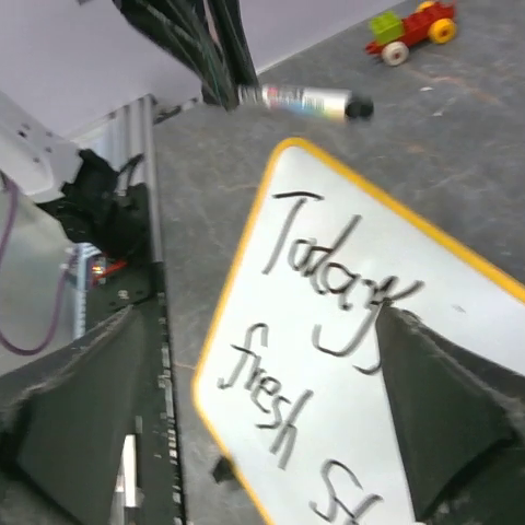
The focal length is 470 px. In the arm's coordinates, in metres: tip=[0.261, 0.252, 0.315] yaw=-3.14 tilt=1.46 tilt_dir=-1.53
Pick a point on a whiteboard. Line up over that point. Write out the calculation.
Whiteboard: pixel (338, 251)
Spot straight below the gripper: (363, 438)
Gap right in the image ≈ 0.005 m, after correcting for the viewing angle (in raw pixels, the point is left of the landing spot)
Gap up in the image ≈ 0.105 m
Image right, in the arm's axes = (cos(yaw), sin(yaw)) = (cos(-3.14), sin(-3.14)) = (-1.000, -0.002)
Image up, in the arm's axes = (-sin(yaw), cos(yaw)) = (0.002, -1.000)
Move = gap right × image right + gap up × image up = 0.005 × (-1.000, -0.002) + 0.105 × (0.002, -1.000) = (-0.005, -0.105) m
New position = tip + move = (0.261, 0.252) + (-0.005, -0.105) = (0.256, 0.147) m
Length of the move = √((-0.005)² + (-0.105)²) = 0.105 m
Already lined up (within 0.02 m)? 0.105 ≥ 0.02, so no
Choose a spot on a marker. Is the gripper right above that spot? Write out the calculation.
Marker: pixel (335, 104)
Spot straight below the gripper: (363, 438)
Gap right in the image ≈ 0.029 m, after correcting for the viewing angle (in raw pixels, the point is left of the landing spot)
Gap up in the image ≈ 0.101 m
Image right, in the arm's axes = (cos(yaw), sin(yaw)) = (cos(-3.14), sin(-3.14)) = (-1.000, -0.002)
Image up, in the arm's axes = (-sin(yaw), cos(yaw)) = (0.002, -1.000)
Move = gap right × image right + gap up × image up = 0.029 × (-1.000, -0.002) + 0.101 × (0.002, -1.000) = (-0.029, -0.101) m
New position = tip + move = (0.261, 0.252) + (-0.029, -0.101) = (0.232, 0.151) m
Length of the move = √((-0.029)² + (-0.101)²) = 0.105 m
Lined up (within 0.02 m)? 0.105 ≥ 0.02, so no
